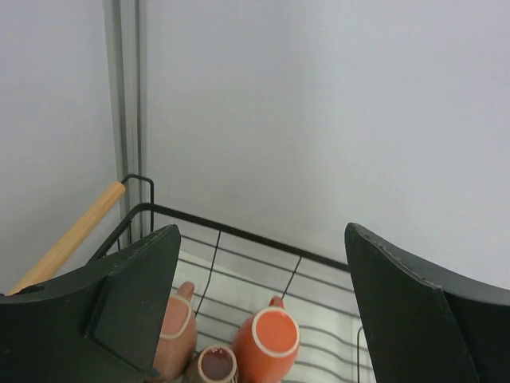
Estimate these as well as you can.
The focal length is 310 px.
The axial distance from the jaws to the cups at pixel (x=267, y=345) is 11 mm.
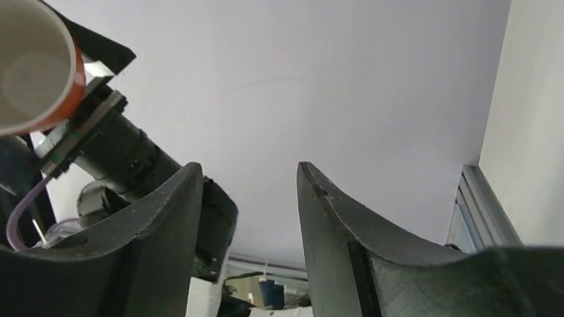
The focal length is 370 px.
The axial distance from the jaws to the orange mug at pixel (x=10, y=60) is 120 mm.
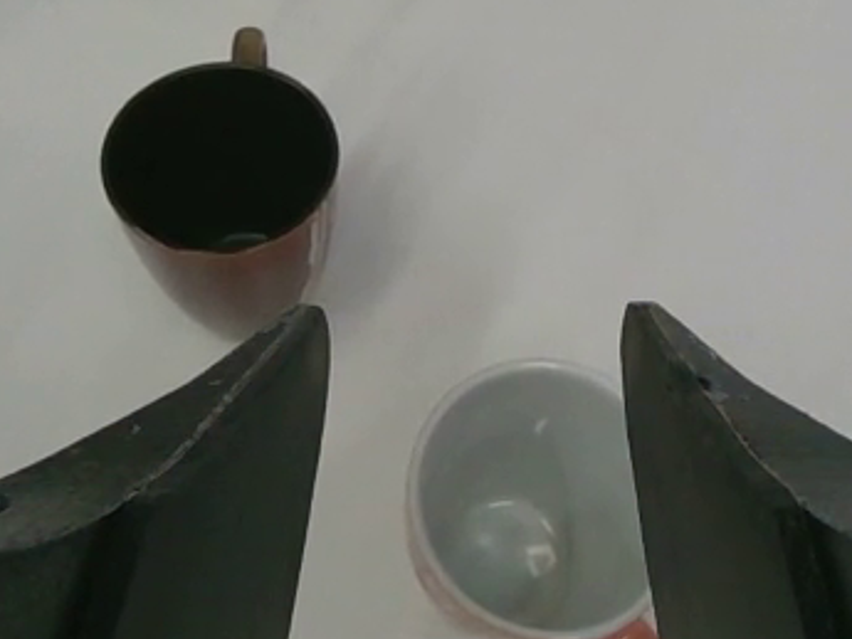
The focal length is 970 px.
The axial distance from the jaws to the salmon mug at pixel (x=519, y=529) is 38 mm.
